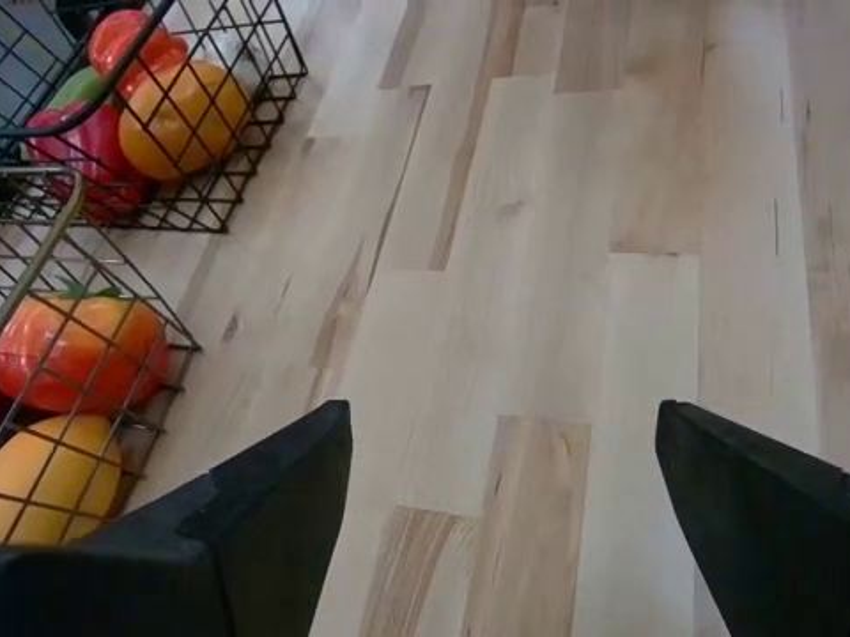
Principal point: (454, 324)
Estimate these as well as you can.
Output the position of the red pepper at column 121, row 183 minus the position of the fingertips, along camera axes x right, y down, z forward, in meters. (-0.239, -0.116, 0.282)
